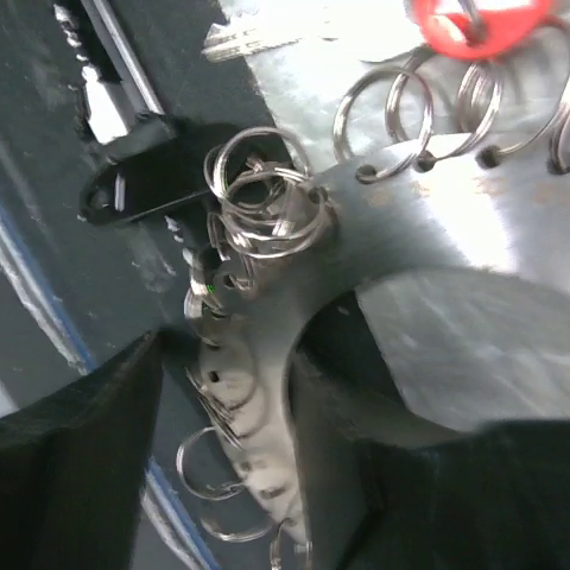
hmm, the red key... left of my hand or right? Use a full sentence. The red key is positioned to the gripper's right.
I'd like the distance from the camera to the red key. Use a full sentence. The estimated depth of the red key from the camera is 3.1 in.
